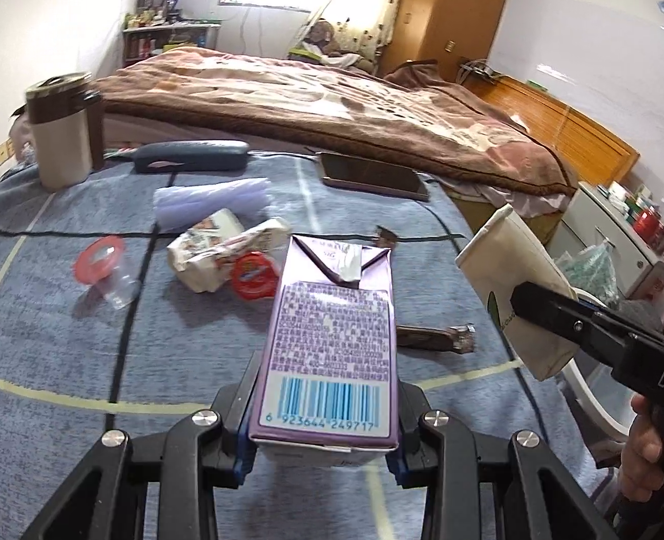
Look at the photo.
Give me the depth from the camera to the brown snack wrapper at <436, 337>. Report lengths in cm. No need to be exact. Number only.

22

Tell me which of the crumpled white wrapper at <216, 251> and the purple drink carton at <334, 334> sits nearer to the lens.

purple drink carton

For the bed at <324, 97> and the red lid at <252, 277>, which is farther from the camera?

bed

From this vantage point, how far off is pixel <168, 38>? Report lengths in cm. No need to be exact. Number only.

166

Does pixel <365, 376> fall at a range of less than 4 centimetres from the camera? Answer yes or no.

No

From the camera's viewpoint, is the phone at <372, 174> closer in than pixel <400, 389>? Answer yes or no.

No

